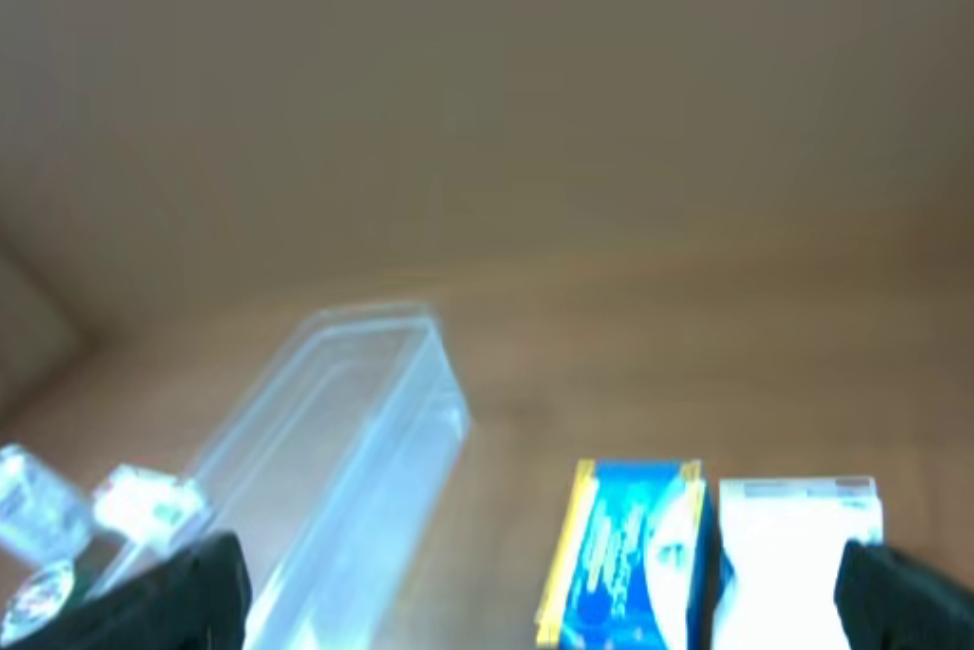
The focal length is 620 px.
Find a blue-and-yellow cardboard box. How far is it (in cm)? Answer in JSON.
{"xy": [616, 620], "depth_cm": 31.2}
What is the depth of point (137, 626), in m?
0.069
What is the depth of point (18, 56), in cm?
67.2
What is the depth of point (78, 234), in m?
0.826
